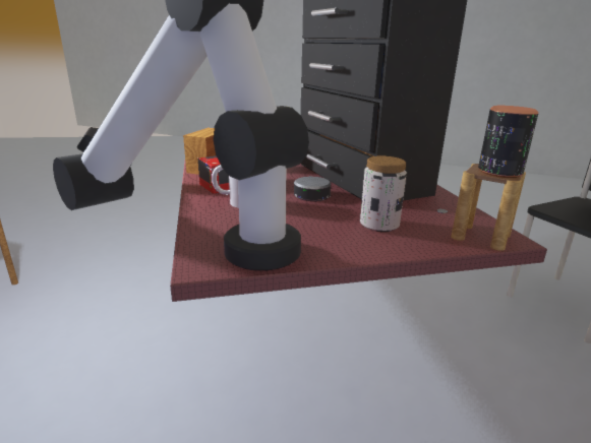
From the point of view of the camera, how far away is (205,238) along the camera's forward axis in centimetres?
72.6

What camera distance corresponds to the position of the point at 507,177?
2.197 feet

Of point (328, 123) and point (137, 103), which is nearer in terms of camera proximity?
point (137, 103)

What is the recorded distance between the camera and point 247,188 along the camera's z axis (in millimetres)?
600

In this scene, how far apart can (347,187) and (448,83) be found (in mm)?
311

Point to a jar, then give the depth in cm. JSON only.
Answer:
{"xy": [382, 193], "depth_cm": 73.0}

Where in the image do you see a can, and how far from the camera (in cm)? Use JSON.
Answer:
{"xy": [508, 140], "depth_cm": 64.6}

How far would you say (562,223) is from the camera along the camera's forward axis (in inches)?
64.98

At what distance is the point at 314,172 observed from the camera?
1124mm

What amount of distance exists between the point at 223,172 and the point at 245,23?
1.341 ft

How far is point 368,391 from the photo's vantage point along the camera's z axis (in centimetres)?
139.1

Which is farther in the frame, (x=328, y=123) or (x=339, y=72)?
(x=328, y=123)

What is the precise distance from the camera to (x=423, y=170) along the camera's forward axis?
922mm

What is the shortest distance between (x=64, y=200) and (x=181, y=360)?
3.093ft

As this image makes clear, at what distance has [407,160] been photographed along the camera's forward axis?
89.1 cm

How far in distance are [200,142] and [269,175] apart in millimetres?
515

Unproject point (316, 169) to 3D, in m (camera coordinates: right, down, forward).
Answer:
(0.057, -0.140, 1.084)

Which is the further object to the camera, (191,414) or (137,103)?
(191,414)

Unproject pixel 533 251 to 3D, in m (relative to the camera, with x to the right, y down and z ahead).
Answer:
(0.424, 0.053, 0.708)
